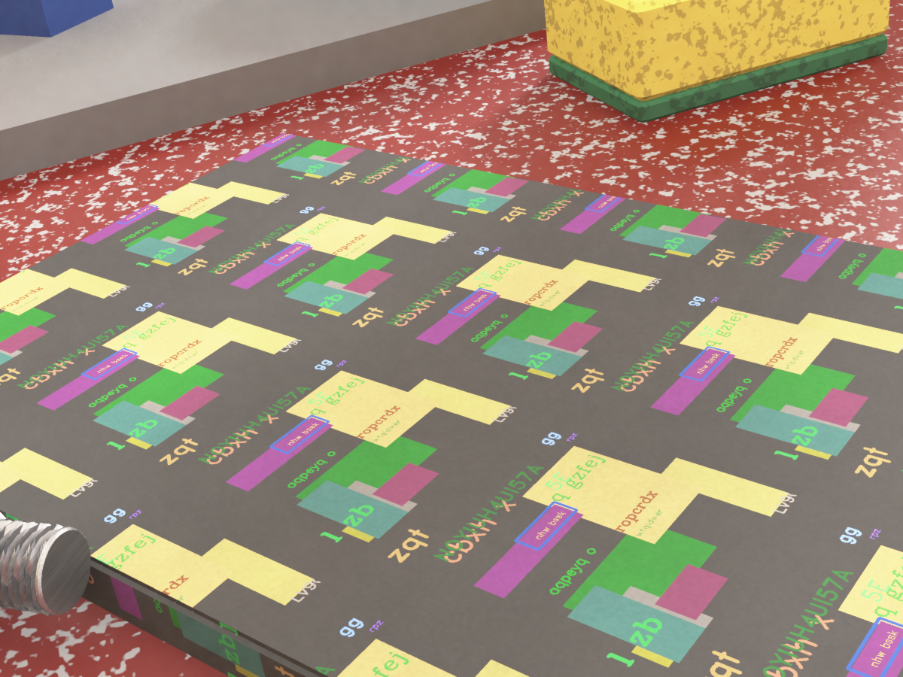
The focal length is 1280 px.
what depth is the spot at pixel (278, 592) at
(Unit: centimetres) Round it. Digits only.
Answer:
19
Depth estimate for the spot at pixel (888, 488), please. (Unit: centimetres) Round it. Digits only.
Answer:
20
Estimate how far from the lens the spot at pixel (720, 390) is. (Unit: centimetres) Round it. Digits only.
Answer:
23
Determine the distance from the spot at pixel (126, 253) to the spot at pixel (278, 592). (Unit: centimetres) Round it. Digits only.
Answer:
14
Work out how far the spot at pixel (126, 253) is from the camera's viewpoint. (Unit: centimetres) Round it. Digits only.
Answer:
31
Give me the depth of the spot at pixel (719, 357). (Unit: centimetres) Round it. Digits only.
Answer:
24
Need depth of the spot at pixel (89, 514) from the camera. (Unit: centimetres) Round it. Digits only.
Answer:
22
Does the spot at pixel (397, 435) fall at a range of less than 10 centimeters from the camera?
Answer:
No.
